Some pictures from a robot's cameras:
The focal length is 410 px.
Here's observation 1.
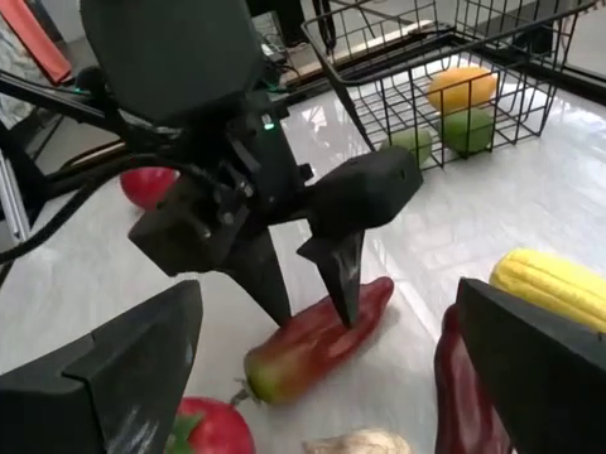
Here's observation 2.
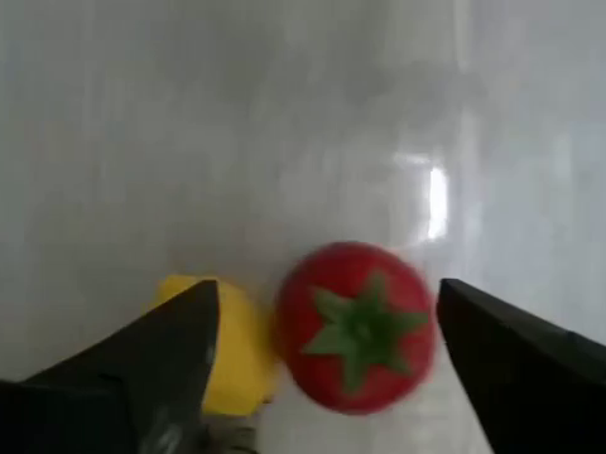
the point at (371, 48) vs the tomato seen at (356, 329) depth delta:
7 centimetres
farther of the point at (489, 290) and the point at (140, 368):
The point at (489, 290)
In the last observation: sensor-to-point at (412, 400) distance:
19 centimetres
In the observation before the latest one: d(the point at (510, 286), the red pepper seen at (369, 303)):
9 centimetres
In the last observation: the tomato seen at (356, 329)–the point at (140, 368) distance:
9 centimetres
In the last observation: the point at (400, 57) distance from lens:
21 centimetres
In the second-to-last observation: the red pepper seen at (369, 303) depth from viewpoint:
29 centimetres
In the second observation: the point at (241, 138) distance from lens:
21 centimetres
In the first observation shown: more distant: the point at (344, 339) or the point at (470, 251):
The point at (470, 251)
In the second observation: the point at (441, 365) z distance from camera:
20 centimetres
